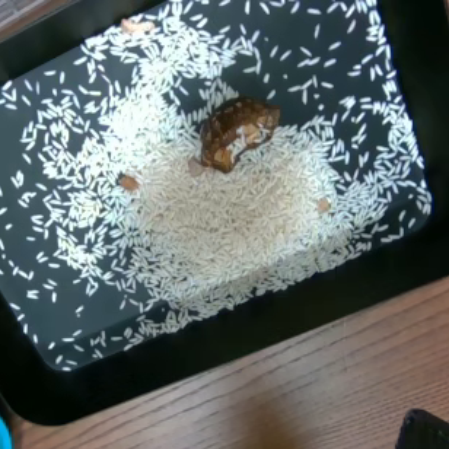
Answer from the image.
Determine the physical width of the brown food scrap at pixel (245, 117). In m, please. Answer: Around 0.025m
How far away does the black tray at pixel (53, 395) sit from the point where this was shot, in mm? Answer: Around 287mm
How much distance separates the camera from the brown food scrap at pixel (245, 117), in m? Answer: Around 0.229m
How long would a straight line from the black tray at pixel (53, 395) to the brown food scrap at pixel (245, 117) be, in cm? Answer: Around 19.4cm
